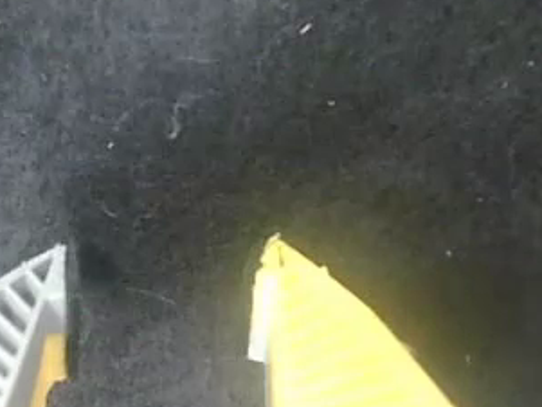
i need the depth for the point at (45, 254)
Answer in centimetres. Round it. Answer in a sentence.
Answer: From the lens, the point at (45, 254) is about 12 cm away.
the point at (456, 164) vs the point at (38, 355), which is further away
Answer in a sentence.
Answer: Of the point at (456, 164) and the point at (38, 355), the more distant from the viewpoint is the point at (456, 164).
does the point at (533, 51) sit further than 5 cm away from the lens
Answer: yes
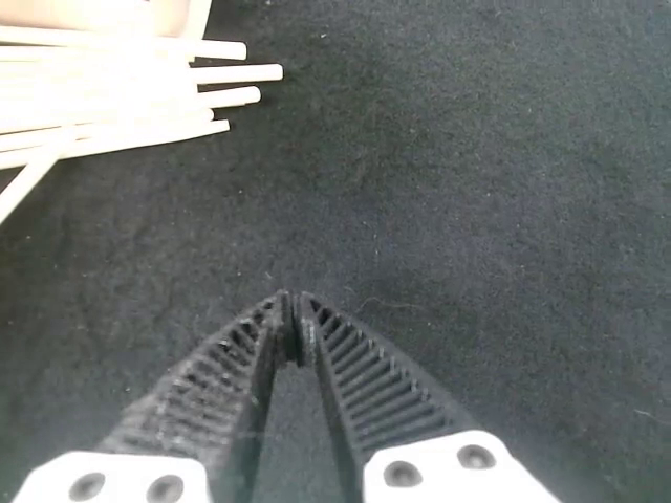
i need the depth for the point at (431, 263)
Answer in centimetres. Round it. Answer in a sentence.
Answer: From the lens, the point at (431, 263) is about 18 cm away.
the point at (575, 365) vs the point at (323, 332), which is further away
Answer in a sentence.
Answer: Of the point at (575, 365) and the point at (323, 332), the more distant from the viewpoint is the point at (575, 365).
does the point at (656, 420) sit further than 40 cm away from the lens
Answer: no
